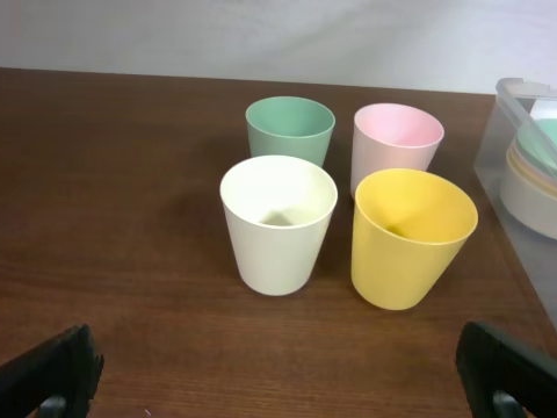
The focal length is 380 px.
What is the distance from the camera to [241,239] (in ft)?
0.816

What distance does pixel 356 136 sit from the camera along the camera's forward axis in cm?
33.7

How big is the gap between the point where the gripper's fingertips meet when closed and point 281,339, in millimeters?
175

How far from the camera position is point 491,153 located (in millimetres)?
384

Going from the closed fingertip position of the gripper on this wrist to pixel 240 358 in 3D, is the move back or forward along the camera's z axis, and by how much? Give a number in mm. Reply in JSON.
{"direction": "forward", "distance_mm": 155}

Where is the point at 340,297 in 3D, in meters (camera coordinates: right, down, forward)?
(0.048, 0.068, 0.290)

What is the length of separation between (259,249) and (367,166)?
0.144 meters

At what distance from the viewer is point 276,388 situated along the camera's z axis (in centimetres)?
23.6

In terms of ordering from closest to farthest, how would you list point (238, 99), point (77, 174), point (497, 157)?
point (497, 157)
point (77, 174)
point (238, 99)

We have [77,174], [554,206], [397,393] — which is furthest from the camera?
[77,174]

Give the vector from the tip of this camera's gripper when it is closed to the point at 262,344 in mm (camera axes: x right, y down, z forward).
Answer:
(-11, 59, 163)

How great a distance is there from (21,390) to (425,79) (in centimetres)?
62.9

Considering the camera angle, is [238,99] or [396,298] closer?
[396,298]

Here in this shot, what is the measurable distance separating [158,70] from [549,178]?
0.549 metres

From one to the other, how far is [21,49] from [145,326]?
56.8 cm

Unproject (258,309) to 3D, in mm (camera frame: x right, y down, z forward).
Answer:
(-15, 74, 279)

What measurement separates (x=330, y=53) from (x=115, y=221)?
403mm

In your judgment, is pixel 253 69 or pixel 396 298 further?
pixel 253 69

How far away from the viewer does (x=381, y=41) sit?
1.814ft

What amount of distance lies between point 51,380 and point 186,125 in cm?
43.7

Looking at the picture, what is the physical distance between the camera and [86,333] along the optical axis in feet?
0.303

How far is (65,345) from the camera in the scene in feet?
0.271

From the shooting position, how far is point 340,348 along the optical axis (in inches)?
10.11

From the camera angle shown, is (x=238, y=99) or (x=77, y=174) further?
(x=238, y=99)

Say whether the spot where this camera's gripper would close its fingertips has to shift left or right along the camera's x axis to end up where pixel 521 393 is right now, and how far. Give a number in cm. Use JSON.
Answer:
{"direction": "right", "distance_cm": 4.7}

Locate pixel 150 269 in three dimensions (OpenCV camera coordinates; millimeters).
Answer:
(-103, 49, 304)

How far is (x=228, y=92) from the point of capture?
0.564m
